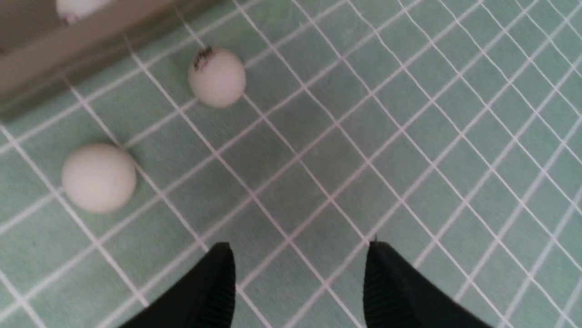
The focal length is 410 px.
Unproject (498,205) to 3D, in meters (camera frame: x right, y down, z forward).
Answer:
(0.180, 0.031, 0.360)

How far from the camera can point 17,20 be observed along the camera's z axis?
0.274m

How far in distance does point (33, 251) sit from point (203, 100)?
140 millimetres

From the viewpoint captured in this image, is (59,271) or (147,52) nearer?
(59,271)

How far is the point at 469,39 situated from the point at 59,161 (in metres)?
0.381

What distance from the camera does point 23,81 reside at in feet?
0.595

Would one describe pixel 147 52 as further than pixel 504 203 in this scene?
No

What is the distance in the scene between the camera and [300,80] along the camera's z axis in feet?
1.100

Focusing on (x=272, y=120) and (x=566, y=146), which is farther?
(x=566, y=146)

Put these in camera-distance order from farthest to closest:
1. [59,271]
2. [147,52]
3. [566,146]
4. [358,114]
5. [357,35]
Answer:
[566,146] > [357,35] > [358,114] > [147,52] > [59,271]

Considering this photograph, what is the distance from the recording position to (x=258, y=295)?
27.3cm

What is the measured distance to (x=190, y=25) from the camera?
31.7 cm

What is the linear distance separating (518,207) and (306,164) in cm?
20.0

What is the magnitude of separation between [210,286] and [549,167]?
1.328 ft

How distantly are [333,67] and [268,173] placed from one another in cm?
11.4

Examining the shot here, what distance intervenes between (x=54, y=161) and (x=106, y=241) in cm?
6.0

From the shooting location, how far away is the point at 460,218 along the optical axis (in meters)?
0.343

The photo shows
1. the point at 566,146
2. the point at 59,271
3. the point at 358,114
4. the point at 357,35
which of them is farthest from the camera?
the point at 566,146

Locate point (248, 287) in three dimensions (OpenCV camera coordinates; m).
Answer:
(-0.029, 0.078, 0.273)

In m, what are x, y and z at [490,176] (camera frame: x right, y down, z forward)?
(0.177, 0.006, 0.368)

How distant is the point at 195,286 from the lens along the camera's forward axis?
0.294 feet

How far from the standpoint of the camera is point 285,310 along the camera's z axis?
0.276 metres

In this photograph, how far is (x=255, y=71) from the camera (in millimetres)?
324
